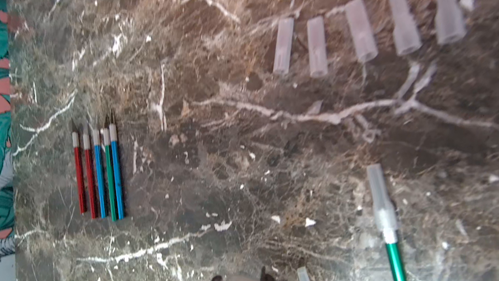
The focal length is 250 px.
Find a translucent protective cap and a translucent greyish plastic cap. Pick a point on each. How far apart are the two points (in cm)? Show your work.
Translucent protective cap: pixel (356, 13), depth ≈ 17.2 cm
Translucent greyish plastic cap: pixel (408, 42), depth ≈ 15.3 cm
Gap across the image ≈ 3.5 cm
Depth gap = 17.2 − 15.3 = 1.9 cm
Distance = √(gap across the image² + depth gap²) = √(3.5² + 1.9²) = 4.0 cm
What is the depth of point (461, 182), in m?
0.148
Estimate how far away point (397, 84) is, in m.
0.165
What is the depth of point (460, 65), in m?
0.149
